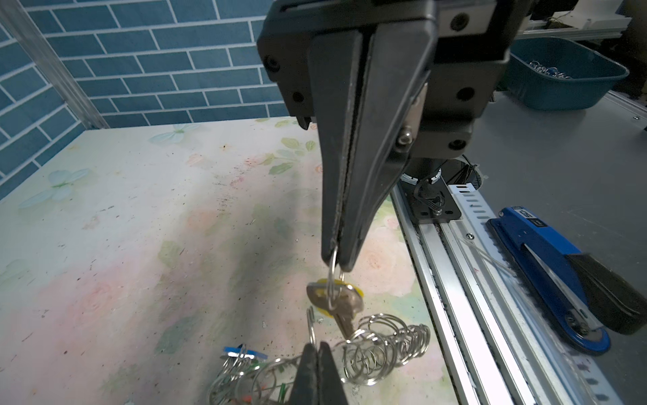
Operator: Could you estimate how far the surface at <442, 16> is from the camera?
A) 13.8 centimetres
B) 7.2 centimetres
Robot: B) 7.2 centimetres
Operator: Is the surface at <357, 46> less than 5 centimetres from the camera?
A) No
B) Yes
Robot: A) No
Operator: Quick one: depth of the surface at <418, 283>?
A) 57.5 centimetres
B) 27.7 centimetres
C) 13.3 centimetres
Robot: B) 27.7 centimetres
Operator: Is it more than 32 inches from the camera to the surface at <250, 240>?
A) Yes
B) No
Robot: B) No
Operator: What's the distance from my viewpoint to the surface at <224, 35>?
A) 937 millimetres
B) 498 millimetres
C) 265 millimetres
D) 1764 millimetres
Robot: B) 498 millimetres
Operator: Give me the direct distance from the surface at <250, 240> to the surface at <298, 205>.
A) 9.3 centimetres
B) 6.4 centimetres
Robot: A) 9.3 centimetres
